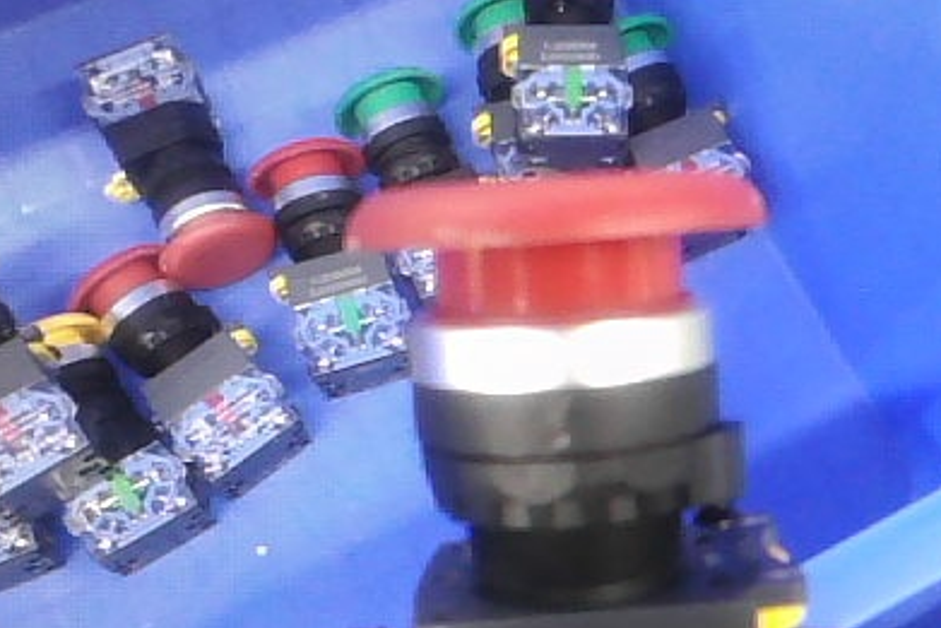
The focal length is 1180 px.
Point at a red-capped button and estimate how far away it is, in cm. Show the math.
Pixel: (576, 246)
Endpoints: (554, 175), (563, 322)
Size in the image = sqrt((563 - 554)^2 + (322 - 175)^2) = 147 px
Actual size: about 1.2 cm
Distance = focal length * actual size / size in the image = 1180 * 1.2 / 147 = 9.6 cm
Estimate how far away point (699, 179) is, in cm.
9.8
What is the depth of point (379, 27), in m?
0.428
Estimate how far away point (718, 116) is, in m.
0.392
